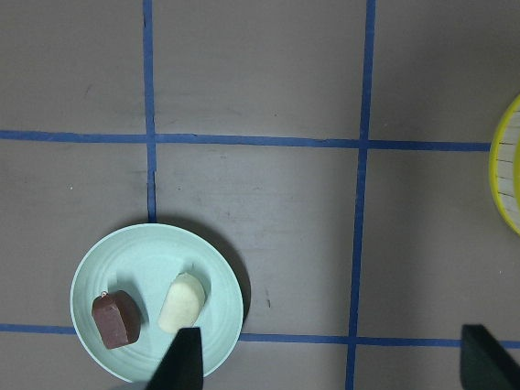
Fingertips to the white bun at (x=181, y=301): how far? Give it in centimetres. Answer in JSON. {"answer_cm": 34.3}
Fingertips to the brown bun at (x=115, y=319): how far? Give it in centimetres. Answer in JSON. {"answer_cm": 38.1}
